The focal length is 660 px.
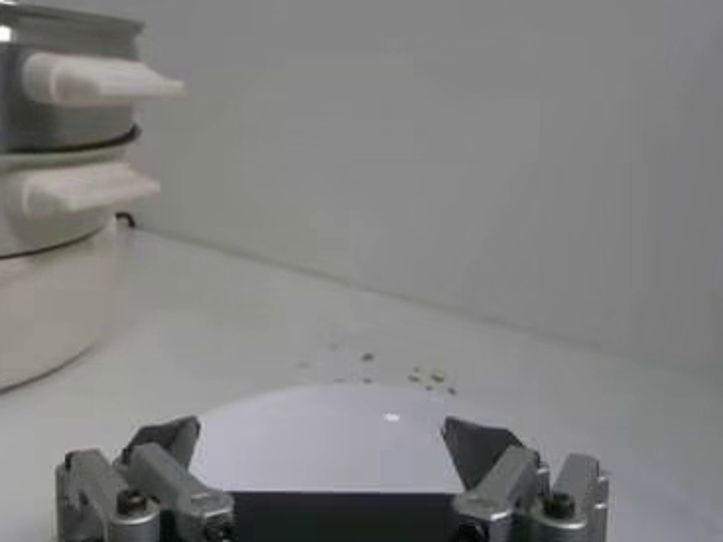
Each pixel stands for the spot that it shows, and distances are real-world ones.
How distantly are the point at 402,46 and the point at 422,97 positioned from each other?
0.163 ft

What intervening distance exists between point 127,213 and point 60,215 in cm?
36.2

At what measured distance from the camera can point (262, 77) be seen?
2.076ft

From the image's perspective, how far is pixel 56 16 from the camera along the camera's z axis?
31.8cm

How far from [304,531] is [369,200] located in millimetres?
497

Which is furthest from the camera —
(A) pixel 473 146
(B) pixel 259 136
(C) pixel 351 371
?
(B) pixel 259 136

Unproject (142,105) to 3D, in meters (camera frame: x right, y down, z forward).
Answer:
(-0.232, -0.175, 0.673)

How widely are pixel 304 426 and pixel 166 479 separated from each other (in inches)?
8.77

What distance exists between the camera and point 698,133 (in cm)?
54.3

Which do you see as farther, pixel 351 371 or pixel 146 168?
pixel 146 168

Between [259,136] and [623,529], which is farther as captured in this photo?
[259,136]

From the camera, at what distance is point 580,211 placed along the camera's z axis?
582mm

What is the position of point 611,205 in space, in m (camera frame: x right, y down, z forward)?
(0.208, -0.054, 0.574)

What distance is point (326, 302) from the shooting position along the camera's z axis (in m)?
0.60

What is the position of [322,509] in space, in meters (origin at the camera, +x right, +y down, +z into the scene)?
(-0.010, 0.059, 0.161)

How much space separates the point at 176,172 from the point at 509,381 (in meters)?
0.40

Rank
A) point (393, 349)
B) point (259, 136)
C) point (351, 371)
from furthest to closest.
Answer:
point (259, 136)
point (393, 349)
point (351, 371)

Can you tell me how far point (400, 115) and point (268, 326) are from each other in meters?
0.23

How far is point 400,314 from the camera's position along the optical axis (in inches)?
23.99

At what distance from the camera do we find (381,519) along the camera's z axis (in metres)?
0.16

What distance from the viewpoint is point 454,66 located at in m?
0.58

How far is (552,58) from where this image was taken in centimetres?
55.7

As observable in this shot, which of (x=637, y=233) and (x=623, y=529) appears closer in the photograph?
(x=623, y=529)
